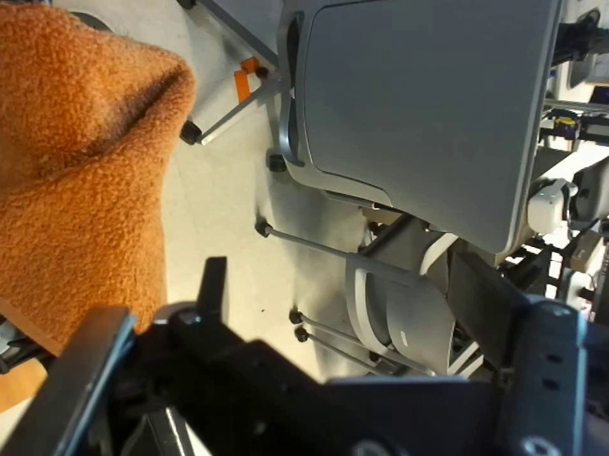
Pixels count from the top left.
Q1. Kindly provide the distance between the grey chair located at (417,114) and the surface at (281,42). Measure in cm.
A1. 40 centimetres

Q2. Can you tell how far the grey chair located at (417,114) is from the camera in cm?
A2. 88 centimetres

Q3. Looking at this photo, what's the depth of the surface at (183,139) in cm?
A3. 143 centimetres

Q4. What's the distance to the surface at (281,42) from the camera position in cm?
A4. 109 centimetres

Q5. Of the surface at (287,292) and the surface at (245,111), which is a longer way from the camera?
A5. the surface at (287,292)

